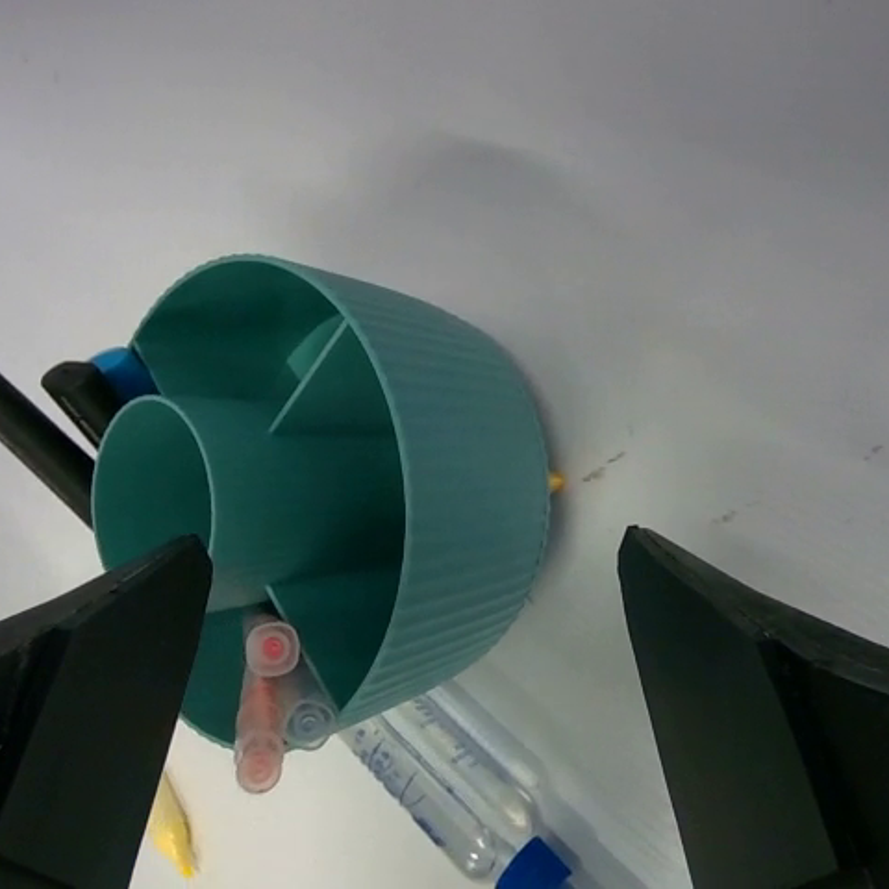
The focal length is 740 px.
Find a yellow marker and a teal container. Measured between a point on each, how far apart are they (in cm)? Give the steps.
Yellow marker: pixel (169, 832), depth ≈ 38.7 cm
Teal container: pixel (388, 526), depth ≈ 23.6 cm
Offset across the image ≈ 22.1 cm
Depth offset = 38.7 - 23.6 = 15.1 cm
Distance = sqrt(offset across the image^2 + depth offset^2) = sqrt(22.1^2 + 15.1^2) = 26.8 cm
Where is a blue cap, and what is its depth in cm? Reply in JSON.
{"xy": [121, 365], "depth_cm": 23.2}
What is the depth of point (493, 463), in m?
0.210
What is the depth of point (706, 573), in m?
0.113
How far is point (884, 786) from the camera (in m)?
0.061
